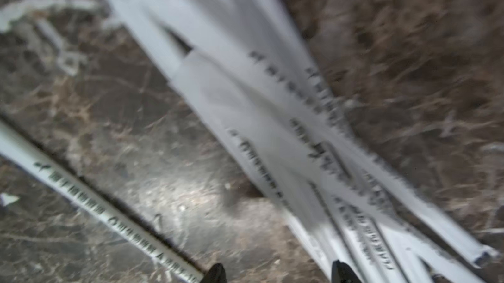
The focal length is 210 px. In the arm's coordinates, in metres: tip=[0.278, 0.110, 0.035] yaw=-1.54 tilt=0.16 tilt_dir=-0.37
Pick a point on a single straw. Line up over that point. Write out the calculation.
Single straw: pixel (85, 197)
Going straight down, the gripper lands at: (275, 229)
Error right in the picture ≈ -0.096 m
Error up in the picture ≈ 0.023 m
Picture right, in the arm's axes = (cos(yaw), sin(yaw)) = (cos(-1.54), sin(-1.54)) = (0.031, -1.000)
Picture up, in the arm's axes = (-sin(yaw), cos(yaw)) = (1.000, 0.031)
Move = error right * picture right + error up * picture up = -0.096 * (0.031, -1.000) + 0.023 * (1.000, 0.031) = (0.020, 0.097) m
Target = tip + move = (0.278, 0.110) + (0.020, 0.097) = (0.298, 0.207) m
Length of the move = sqrt(0.020^2 + 0.097^2) = 0.099 m
Lined up before the move (within 0.02 m)? 0.099 >= 0.02, so no
